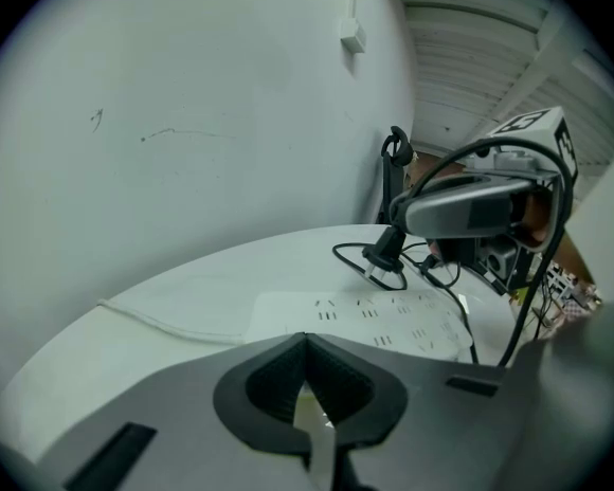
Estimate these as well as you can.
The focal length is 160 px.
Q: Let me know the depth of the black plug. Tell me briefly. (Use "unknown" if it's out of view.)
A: Roughly 4.4 in from the viewpoint.
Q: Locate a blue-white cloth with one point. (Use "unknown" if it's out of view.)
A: unknown
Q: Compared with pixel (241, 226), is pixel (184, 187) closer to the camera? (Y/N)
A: Y
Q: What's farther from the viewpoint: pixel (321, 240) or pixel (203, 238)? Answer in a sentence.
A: My answer is pixel (321, 240).
